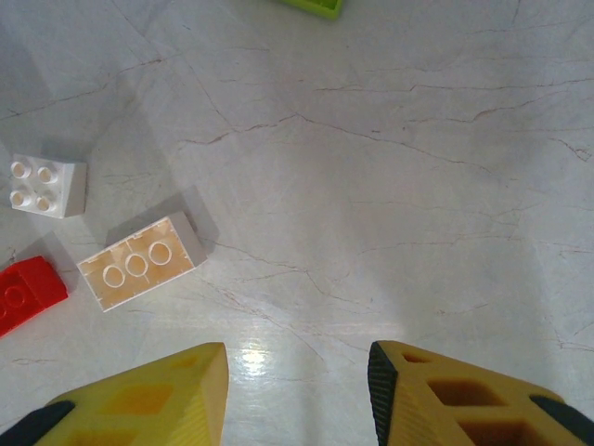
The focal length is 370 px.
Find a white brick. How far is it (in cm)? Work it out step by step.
Position in the image: (44, 184)
Opposite edges: (43, 216), (50, 159)
Apparent size = √((50 − 43)² + (216 − 159)²) = 57 px
Physical size ≈ 3.3 cm
Distance from the camera = focal length × physical size / apparent size = 370 × 3.3 / 57 = 21.4 cm
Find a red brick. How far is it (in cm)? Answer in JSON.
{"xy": [28, 293], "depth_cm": 21.4}
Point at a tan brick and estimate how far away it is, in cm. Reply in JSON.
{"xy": [140, 259], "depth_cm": 20.0}
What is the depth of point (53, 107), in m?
0.214
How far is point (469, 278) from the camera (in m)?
0.197
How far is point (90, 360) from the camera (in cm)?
24.1
